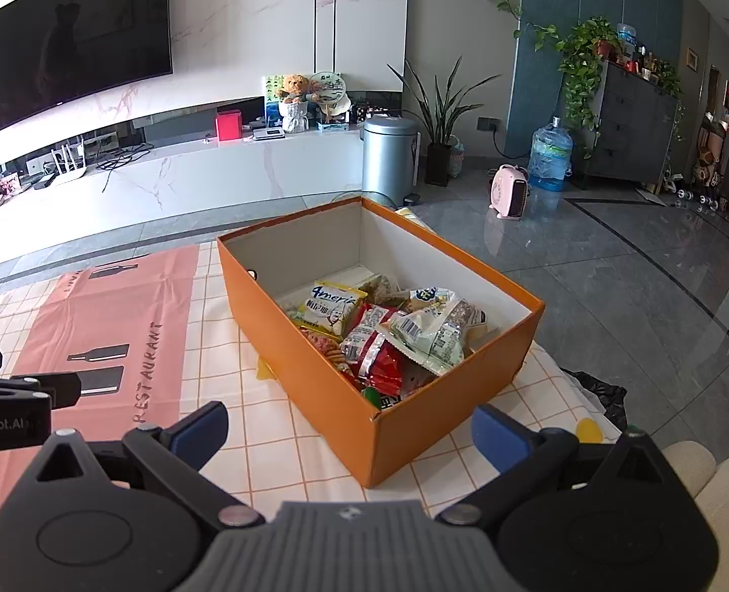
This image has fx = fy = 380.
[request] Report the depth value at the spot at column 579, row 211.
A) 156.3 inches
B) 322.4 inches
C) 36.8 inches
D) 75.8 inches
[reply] D
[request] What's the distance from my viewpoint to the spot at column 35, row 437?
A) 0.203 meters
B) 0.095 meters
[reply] B
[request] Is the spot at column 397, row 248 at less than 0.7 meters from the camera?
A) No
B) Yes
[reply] B
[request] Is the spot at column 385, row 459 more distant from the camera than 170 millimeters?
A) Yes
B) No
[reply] A
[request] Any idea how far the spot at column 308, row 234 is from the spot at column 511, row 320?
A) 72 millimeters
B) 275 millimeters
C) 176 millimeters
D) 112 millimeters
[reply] B
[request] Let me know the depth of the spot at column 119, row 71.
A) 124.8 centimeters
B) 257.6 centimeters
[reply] A
